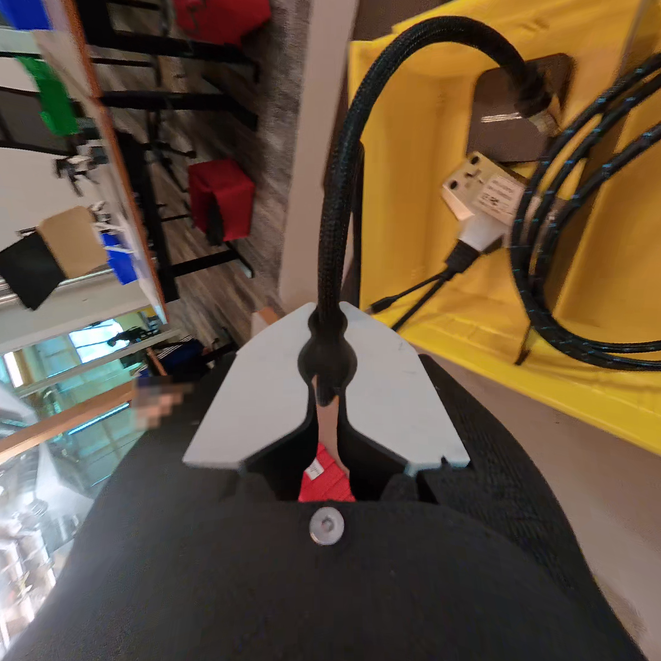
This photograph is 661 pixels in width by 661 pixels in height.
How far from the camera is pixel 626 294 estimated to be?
0.22m

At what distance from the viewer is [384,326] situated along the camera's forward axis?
0.360ft

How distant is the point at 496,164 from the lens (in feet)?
0.73

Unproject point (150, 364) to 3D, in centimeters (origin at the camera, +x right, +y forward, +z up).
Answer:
(-183.1, 292.2, -34.3)

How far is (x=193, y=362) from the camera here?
3.33 metres

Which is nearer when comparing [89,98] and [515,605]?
[515,605]

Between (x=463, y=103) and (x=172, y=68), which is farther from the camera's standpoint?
(x=172, y=68)

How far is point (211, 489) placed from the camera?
0.06m

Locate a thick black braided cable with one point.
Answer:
(342, 161)

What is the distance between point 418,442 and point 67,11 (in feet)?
4.76

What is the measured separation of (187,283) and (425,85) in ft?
13.57

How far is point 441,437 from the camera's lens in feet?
0.23

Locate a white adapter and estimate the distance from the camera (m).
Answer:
[481, 199], 0.224 m

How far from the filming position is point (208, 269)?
9.953ft

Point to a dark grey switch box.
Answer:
(503, 131)

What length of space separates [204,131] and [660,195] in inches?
94.94

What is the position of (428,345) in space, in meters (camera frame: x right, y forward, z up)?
(0.084, 0.250, -0.013)

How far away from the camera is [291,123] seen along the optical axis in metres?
1.34

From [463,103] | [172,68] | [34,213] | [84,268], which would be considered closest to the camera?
[463,103]

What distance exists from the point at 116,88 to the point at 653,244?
4.17 m

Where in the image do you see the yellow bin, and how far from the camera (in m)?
[394, 169], 0.246 m
